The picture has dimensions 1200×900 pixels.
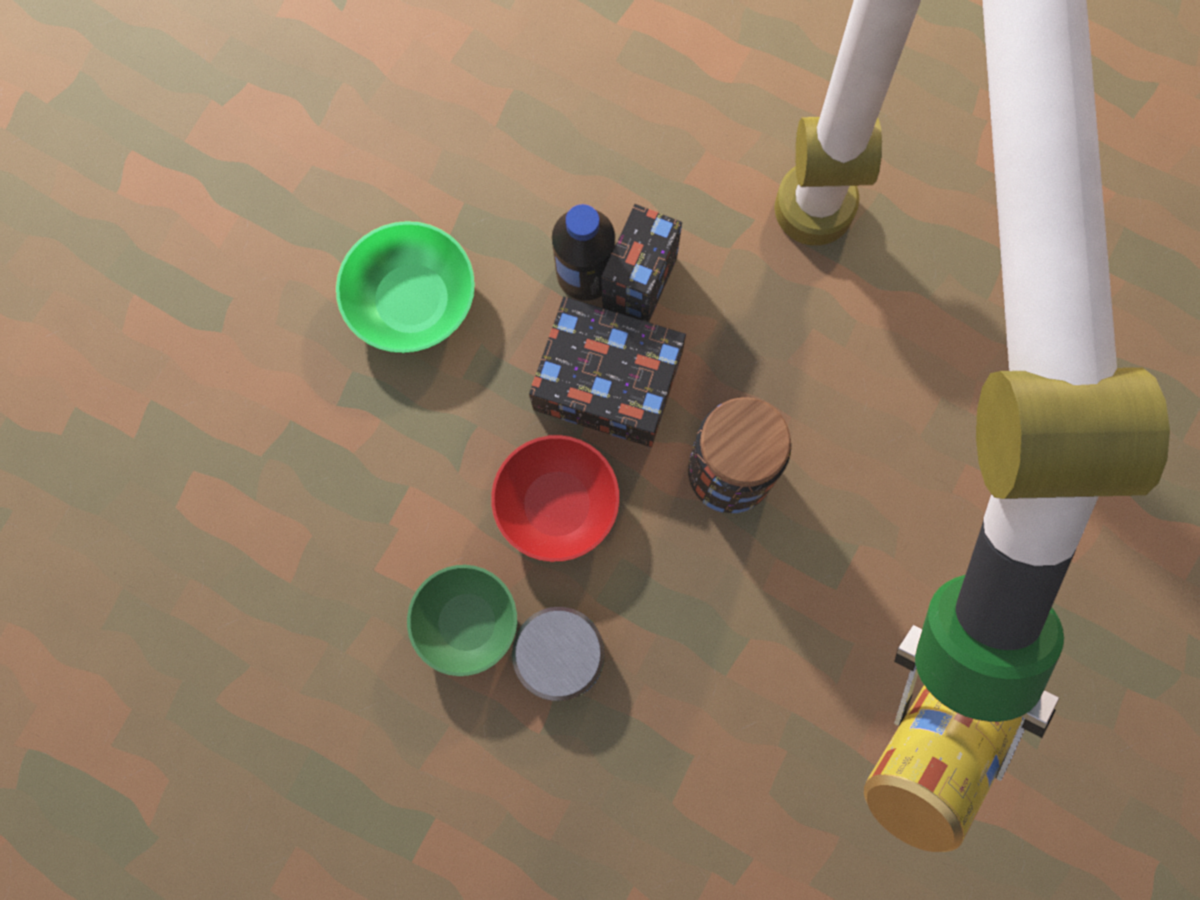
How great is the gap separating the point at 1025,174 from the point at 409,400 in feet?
2.304

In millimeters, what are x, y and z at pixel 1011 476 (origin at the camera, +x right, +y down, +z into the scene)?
(192, 12, 517)

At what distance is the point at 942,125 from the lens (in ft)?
3.828

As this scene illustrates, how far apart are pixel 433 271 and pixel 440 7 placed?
12.06 inches

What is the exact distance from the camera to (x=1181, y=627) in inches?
41.33

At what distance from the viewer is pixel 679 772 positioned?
40.41 inches

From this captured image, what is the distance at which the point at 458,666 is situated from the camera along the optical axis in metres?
1.030

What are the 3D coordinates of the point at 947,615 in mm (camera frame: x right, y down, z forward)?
(199, 95, 638)

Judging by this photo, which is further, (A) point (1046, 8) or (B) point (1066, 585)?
(B) point (1066, 585)

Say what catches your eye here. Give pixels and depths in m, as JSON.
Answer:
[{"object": "bowl", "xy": [461, 620], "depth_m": 1.056}, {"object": "box", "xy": [607, 371], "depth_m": 1.048}]

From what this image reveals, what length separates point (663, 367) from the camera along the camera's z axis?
3.440 feet

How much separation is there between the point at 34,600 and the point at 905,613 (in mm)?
834

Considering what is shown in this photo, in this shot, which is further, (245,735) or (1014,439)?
(245,735)

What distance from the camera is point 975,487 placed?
1082 millimetres

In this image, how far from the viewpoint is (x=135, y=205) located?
115.8 cm

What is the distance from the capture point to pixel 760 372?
1110 millimetres

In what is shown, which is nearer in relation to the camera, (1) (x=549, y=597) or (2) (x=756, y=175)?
(1) (x=549, y=597)

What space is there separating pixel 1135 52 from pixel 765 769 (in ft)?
2.772
